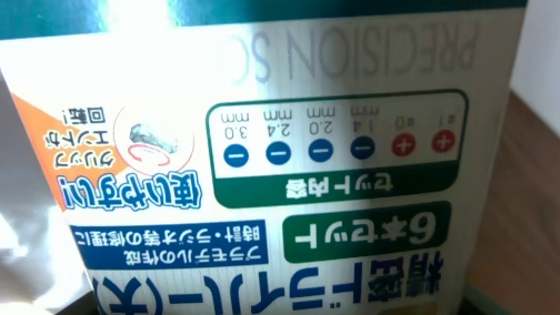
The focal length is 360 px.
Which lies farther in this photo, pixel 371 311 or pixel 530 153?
pixel 530 153

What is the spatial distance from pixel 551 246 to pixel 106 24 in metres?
0.48

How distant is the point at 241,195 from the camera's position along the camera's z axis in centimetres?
5.7

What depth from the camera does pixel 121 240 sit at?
6.0 cm

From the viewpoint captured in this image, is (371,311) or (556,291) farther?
(556,291)

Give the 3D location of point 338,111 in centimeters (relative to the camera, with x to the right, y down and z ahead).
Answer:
(0.8, -0.7, 5.2)

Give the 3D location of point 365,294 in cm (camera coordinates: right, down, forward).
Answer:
(1.5, 2.5, 6.5)

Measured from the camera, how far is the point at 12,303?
0.980 feet

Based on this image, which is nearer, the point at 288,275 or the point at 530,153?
the point at 288,275

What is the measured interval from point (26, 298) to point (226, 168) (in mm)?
343

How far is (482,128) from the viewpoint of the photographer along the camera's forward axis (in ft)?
0.18

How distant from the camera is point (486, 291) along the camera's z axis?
37.3cm

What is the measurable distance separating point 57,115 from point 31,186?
1.046ft

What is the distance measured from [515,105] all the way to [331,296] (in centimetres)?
42.8

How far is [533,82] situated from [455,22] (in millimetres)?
396

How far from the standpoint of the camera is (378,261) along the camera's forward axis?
0.06 metres

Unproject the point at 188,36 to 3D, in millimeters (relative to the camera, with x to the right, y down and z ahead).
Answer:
(-12, -17, 49)

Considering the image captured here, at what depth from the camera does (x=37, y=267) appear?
0.998 feet

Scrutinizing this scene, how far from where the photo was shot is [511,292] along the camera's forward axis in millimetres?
377

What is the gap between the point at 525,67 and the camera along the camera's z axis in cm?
35.9

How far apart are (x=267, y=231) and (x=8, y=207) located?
13.40 inches
